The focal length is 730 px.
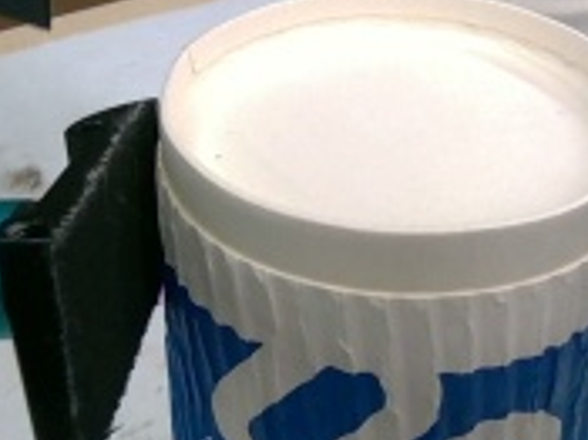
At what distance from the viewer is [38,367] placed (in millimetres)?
77

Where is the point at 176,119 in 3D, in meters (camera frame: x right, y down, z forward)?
(-0.014, -0.012, 0.086)

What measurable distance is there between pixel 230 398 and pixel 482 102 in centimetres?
4.7

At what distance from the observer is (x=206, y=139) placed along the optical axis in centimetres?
8.6

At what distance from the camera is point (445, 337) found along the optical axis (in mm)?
73

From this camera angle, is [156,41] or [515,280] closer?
[515,280]

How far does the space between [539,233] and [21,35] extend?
63.4 cm

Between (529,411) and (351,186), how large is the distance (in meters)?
0.032

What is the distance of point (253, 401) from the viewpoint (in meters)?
0.082

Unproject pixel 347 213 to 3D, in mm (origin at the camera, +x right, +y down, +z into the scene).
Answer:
(6, -1, 75)

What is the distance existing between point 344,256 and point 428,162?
0.059ft

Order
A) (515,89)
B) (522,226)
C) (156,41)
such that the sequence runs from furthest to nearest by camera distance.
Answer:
(156,41), (515,89), (522,226)

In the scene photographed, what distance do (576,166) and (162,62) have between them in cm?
52.3

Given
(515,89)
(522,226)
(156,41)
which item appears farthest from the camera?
(156,41)

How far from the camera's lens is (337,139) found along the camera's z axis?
85mm

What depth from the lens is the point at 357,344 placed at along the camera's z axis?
0.074m

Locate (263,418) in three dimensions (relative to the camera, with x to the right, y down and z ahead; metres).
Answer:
(-0.003, 0.022, 0.083)

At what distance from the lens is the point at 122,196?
0.286 feet

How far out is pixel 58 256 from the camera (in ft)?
0.238

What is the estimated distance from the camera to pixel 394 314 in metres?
0.072

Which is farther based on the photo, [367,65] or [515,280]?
[367,65]

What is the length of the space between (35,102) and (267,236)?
0.499 m

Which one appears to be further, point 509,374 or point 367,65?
point 367,65
